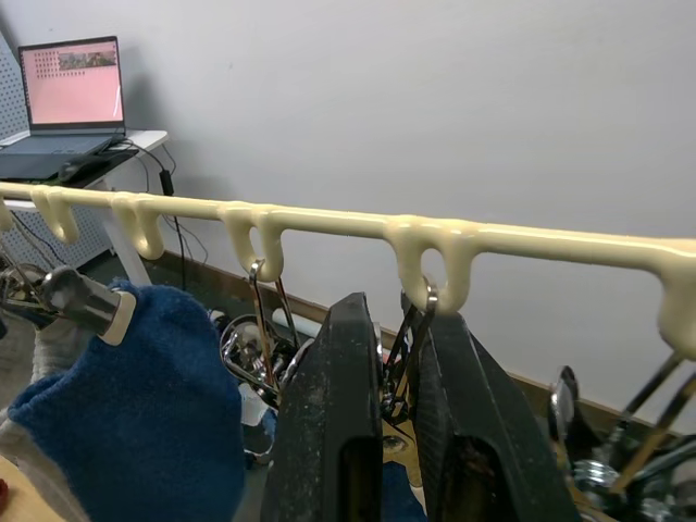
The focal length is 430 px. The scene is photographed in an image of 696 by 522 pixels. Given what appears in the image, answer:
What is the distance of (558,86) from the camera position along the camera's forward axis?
668mm

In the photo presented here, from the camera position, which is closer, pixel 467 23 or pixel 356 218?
pixel 356 218

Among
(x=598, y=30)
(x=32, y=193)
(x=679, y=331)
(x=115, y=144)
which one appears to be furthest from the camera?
(x=115, y=144)

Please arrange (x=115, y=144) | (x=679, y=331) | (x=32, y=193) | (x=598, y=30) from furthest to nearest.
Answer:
(x=115, y=144), (x=598, y=30), (x=32, y=193), (x=679, y=331)

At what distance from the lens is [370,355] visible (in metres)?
0.072

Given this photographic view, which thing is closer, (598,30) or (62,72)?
(598,30)

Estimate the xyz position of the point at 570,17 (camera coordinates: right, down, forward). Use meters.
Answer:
(0.323, -0.351, 0.614)

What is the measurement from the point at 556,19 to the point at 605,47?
0.082m

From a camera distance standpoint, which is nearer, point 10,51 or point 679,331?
point 679,331

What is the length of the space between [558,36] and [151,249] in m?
0.715

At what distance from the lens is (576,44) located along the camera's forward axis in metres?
0.627

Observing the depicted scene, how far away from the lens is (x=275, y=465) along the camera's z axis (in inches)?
2.31

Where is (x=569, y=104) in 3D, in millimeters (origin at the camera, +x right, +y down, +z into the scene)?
(352, -245, 674)

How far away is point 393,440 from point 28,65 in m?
1.453

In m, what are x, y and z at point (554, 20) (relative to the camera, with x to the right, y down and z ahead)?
(0.305, -0.354, 0.625)

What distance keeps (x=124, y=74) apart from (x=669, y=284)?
4.427 ft

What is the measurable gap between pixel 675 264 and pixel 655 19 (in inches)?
27.79

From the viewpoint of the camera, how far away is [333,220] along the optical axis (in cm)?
8.4

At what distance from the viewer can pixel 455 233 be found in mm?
72

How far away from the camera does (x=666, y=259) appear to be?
2.40 inches

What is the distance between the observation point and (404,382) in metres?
0.084

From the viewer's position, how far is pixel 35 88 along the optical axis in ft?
3.684

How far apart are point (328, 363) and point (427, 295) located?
23 millimetres
